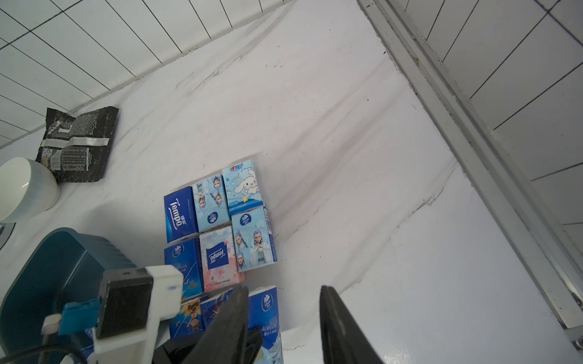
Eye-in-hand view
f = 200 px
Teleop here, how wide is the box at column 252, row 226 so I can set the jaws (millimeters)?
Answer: 54
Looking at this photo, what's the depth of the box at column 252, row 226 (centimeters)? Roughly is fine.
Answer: 28
